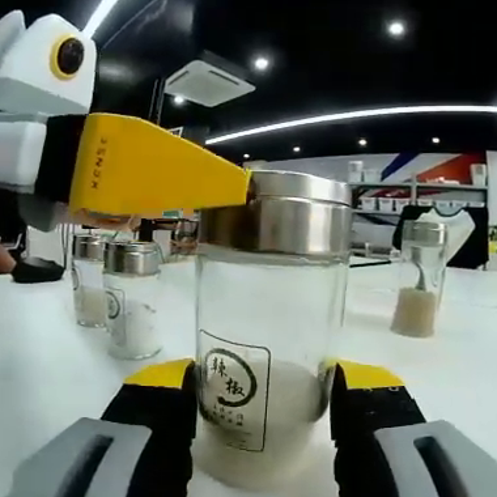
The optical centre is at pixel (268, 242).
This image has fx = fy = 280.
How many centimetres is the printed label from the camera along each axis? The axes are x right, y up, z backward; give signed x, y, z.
(-1.0, -5.3, -8.3)
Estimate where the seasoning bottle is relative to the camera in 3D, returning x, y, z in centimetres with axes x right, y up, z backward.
(0.2, -2.4, -8.0)
